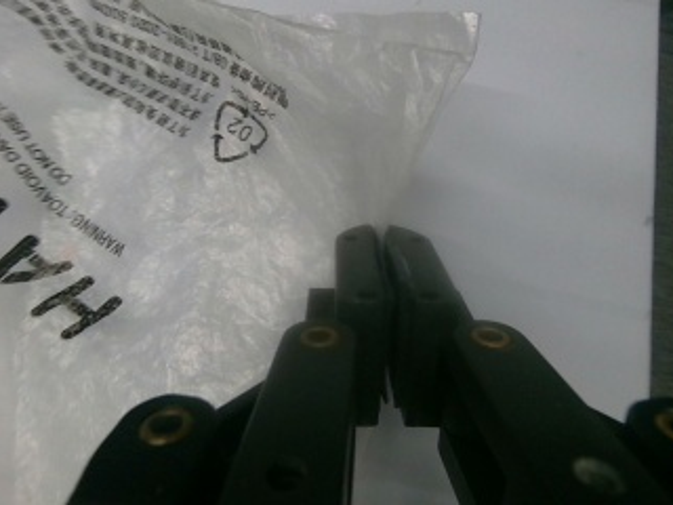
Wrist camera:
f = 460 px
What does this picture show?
It shows my black gripper over a white surface, beside a clear plastic bag with black printing.
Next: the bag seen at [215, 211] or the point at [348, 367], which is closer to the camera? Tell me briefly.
The point at [348, 367] is closest.
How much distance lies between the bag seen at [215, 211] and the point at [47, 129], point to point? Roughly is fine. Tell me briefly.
Estimated: 6 centimeters.
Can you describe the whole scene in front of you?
A crinkled, clear plastic bag with black printed text lies on a plain white surface, taking up the left side of the view. My black gripper reaches in from the bottom with its fingers close together near the edge of the bag. A dark strip runs along the right edge, beyond the white surface.
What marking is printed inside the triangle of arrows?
The number 02 is printed inside the triangle of arrows.
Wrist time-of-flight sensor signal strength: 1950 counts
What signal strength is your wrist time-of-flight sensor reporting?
My wrist time-of-flight sensor is reporting a signal strength of 1950 counts.
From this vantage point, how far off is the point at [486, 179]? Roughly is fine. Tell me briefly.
Maybe 13 centimeters.
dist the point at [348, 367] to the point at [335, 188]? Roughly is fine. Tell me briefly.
Somewhere around 6 centimeters.
